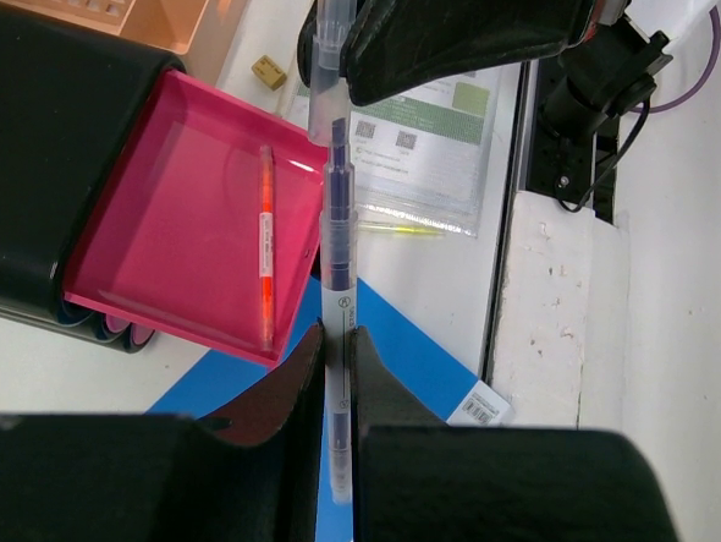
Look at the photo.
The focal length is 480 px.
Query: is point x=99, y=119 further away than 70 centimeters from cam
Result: no
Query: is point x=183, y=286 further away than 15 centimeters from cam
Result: yes
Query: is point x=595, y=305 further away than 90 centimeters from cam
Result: no
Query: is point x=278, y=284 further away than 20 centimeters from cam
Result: yes
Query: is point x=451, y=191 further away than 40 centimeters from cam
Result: yes
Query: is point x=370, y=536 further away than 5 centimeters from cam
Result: no
